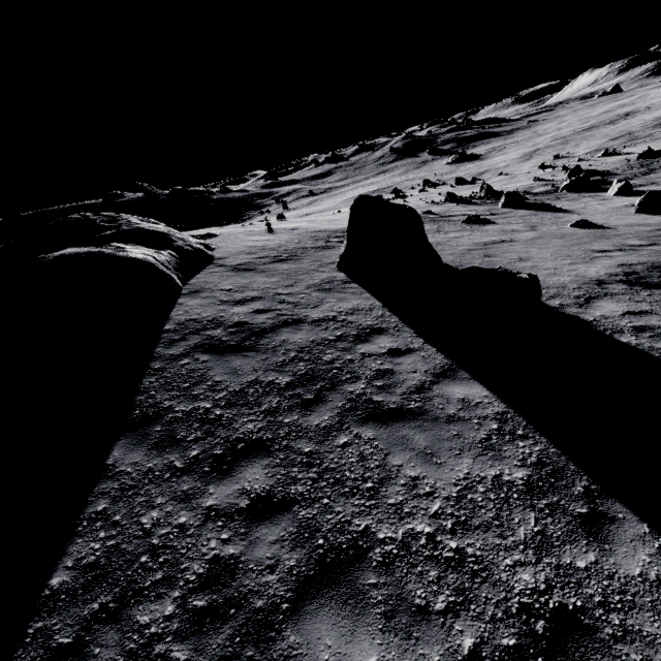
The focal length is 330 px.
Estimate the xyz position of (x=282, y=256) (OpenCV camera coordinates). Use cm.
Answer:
(-210, -323, 1444)

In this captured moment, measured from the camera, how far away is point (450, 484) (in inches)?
175

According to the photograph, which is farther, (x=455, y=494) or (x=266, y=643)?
(x=455, y=494)

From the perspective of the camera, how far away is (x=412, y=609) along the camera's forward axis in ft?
11.0

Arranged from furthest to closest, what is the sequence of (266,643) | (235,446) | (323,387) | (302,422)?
(323,387)
(302,422)
(235,446)
(266,643)

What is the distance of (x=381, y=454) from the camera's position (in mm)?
4973

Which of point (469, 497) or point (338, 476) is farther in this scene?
point (338, 476)

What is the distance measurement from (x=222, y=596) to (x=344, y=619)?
4.43ft

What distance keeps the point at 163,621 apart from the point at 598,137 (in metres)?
80.5

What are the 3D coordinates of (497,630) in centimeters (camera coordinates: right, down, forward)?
(158, 285, 314)

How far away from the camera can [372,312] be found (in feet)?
29.6

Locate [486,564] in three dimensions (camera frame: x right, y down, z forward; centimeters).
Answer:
(171, 256, 361)

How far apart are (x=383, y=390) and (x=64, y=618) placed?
5069 mm

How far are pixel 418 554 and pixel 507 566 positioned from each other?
0.93 meters

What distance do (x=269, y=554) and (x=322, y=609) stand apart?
86cm

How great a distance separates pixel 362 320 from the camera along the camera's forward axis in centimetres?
862

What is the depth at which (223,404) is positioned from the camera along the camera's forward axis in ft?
20.2

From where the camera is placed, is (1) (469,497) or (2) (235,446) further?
(2) (235,446)

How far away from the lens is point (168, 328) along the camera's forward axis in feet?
28.5

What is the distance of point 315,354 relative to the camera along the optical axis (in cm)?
734

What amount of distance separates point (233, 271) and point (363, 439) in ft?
31.1

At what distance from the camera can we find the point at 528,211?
22625mm

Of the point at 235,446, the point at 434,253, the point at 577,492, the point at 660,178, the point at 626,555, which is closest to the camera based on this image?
the point at 626,555
